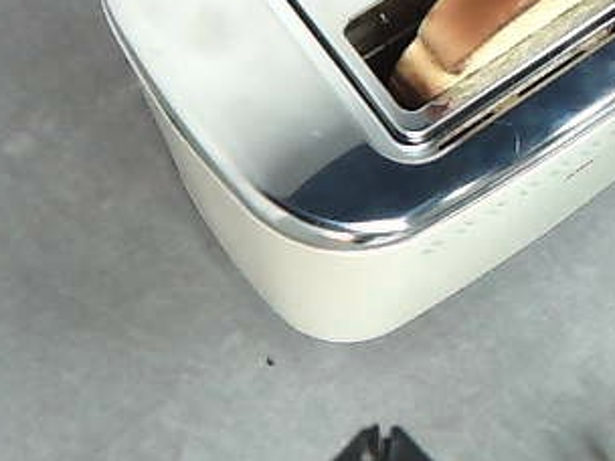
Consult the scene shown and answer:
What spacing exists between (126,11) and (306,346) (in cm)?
20.4

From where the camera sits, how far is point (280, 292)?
15.34 inches

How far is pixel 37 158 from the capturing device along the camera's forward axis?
48.1 centimetres

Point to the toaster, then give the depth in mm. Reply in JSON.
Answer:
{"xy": [326, 219], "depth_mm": 271}

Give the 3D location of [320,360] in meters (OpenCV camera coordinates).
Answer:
(0.006, 0.064, 0.445)

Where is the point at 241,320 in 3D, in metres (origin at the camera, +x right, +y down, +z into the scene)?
(-0.032, 0.044, 0.452)

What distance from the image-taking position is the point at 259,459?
431 millimetres

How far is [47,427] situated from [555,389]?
0.242 metres

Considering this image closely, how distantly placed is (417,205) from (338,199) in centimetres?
2.3

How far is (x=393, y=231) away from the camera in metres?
0.271

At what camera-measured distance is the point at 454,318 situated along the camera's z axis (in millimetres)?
450

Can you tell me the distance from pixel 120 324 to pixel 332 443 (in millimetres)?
118

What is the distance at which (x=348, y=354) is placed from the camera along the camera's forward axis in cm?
44.5

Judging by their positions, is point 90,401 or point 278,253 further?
point 90,401

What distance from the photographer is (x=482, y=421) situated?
0.433 meters

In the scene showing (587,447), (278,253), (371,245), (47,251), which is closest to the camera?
(371,245)

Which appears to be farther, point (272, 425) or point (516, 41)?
point (272, 425)

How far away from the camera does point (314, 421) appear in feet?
1.429
